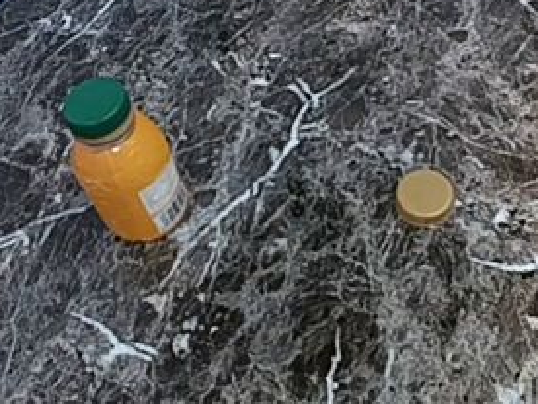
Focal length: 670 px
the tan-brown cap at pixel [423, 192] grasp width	39 mm.
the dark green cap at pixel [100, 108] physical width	39 mm.
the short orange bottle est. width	58 mm.
